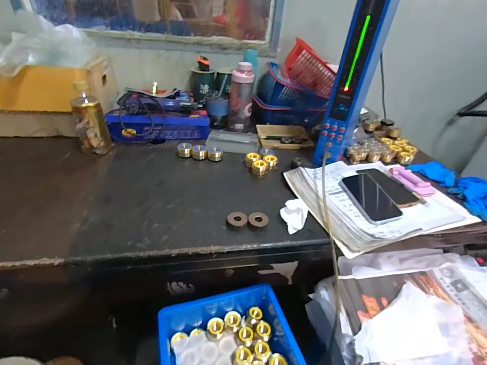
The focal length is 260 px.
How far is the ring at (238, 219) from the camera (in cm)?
51.5
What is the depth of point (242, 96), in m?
0.80
